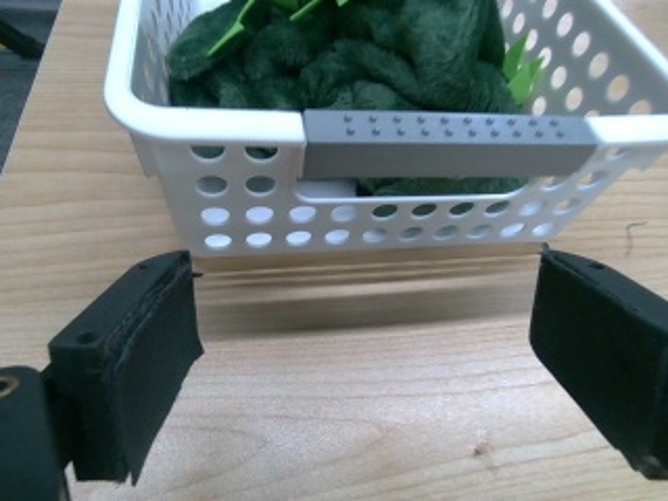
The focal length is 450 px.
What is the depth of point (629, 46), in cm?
15.7
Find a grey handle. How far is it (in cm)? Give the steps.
Pixel: (364, 142)
Edges: (450, 113), (450, 176)
Span in the image = 176 - 113 = 63 px
Actual span: about 1.6 cm
Distance = focal length * actual span / span in the image = 450 * 1.6 / 63 = 11.4 cm
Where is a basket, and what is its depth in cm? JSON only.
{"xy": [272, 203], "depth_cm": 14.4}
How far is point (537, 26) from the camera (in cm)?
20.1
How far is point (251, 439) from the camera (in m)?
0.141
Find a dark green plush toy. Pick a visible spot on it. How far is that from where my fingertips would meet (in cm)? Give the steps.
Where the fingertips would meet: pixel (356, 280), depth: about 11.4 cm
Dark green plush toy: pixel (270, 55), depth: about 17.4 cm
Forward = object depth - fingertip depth = 17.4 - 11.4 = 6.0 cm
Right of the fingertips: about -2.8 cm
Down from the fingertips: about -8.3 cm
Straight-line distance = sqrt(forward^2 + right^2 + down^2) = sqrt(6.0^2 + (-2.8)^2 + (-8.3)^2) = 10.6 cm
